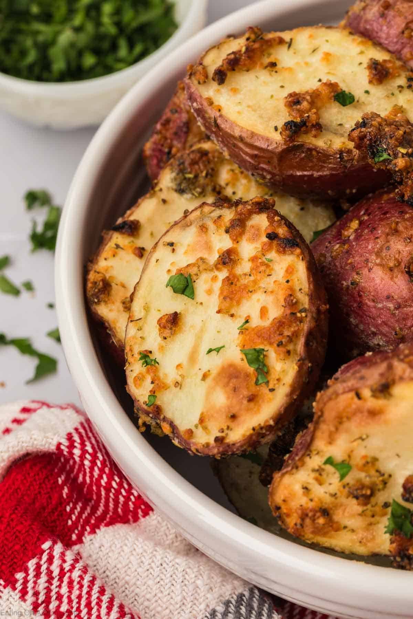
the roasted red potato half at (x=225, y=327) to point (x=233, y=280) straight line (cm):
1.0
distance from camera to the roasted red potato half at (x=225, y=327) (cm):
21.9
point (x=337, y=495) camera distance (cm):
20.5
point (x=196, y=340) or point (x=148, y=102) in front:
point (x=196, y=340)
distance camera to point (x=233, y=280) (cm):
21.9
